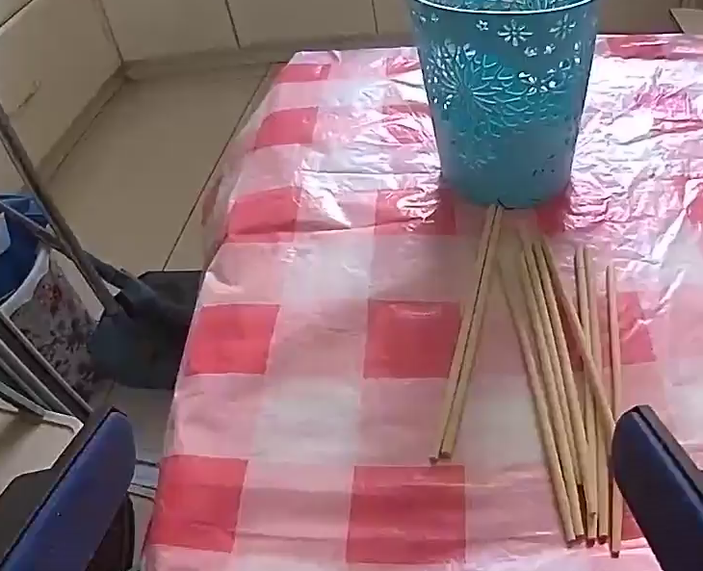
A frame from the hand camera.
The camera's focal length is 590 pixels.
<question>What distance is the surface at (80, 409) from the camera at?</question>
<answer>The surface at (80, 409) sits about 69.7 cm away.</answer>
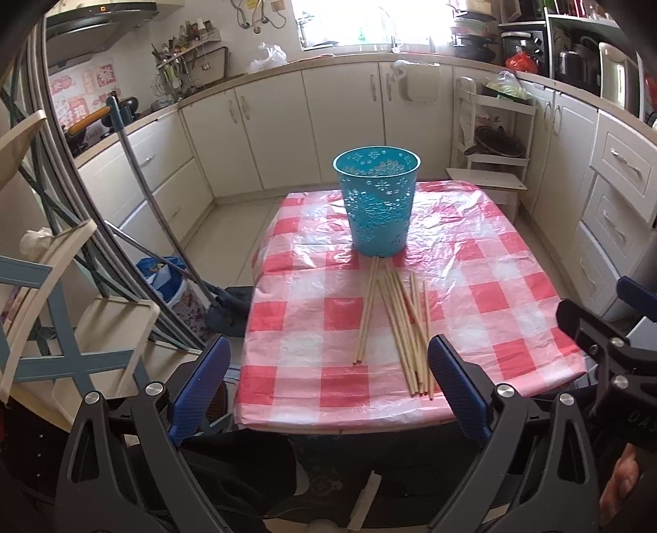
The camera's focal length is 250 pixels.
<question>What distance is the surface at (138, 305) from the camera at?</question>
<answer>The surface at (138, 305) sits about 32.3 cm away.</answer>
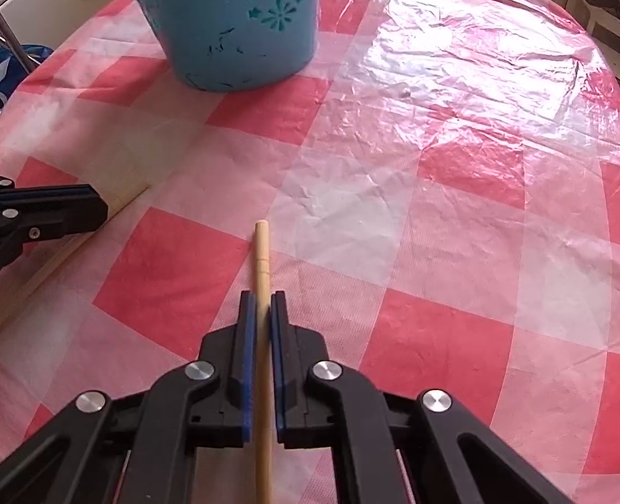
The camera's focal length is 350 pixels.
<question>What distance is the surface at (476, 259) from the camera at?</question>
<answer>The surface at (476, 259) sits about 13.5 cm away.</answer>
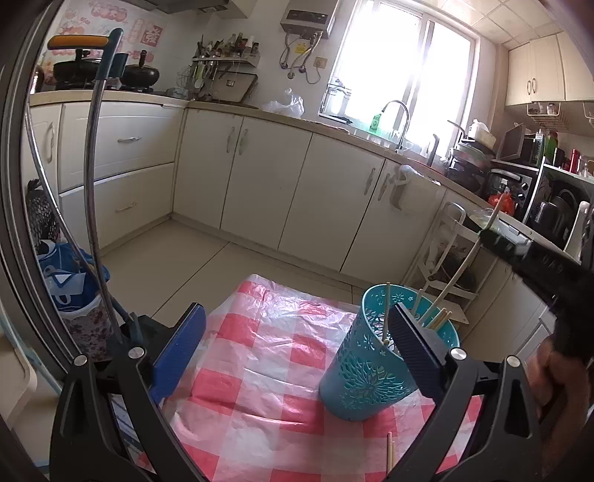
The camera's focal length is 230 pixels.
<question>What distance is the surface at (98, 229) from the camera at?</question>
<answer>The surface at (98, 229) sits about 74.9 cm away.</answer>
